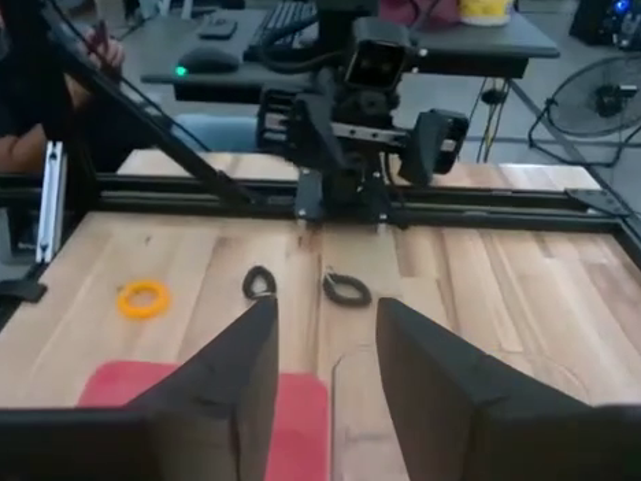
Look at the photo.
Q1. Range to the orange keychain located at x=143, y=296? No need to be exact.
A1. Its depth is about 49 cm.

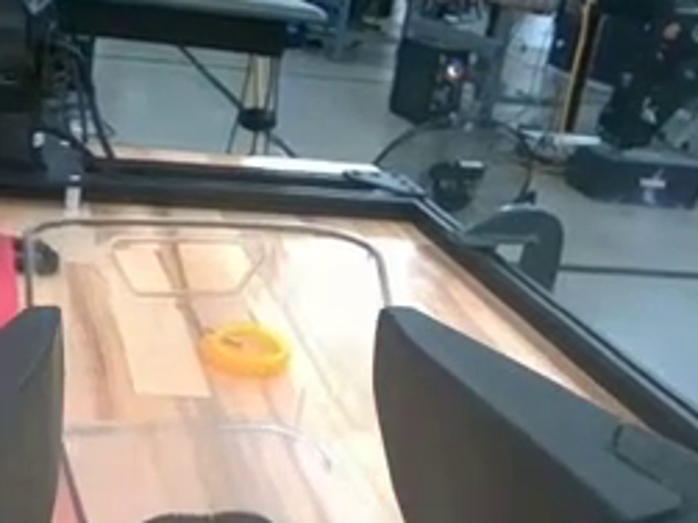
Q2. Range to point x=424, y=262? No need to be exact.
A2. Its depth is about 75 cm.

